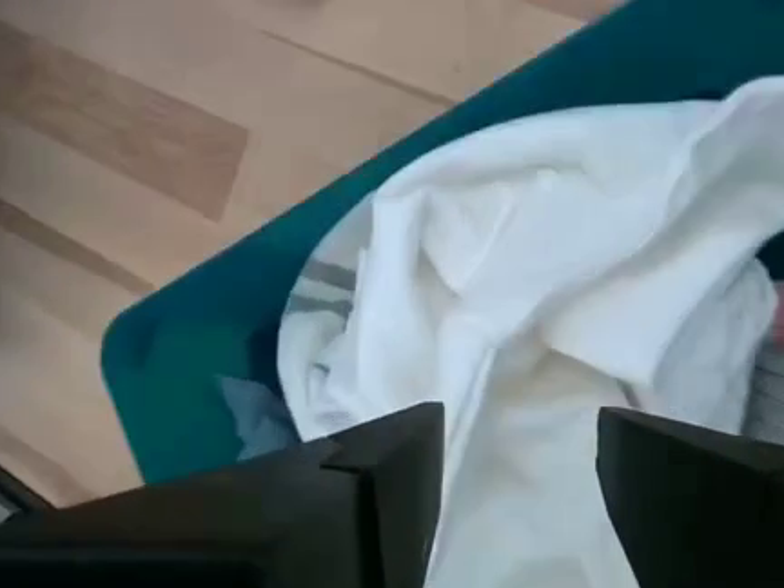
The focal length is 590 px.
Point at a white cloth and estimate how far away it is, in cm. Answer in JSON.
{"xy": [563, 296], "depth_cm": 15.7}
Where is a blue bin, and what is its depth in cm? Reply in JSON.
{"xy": [668, 51], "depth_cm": 16.9}
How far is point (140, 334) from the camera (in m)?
0.223
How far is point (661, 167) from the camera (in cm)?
15.4
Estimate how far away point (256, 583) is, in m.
0.034
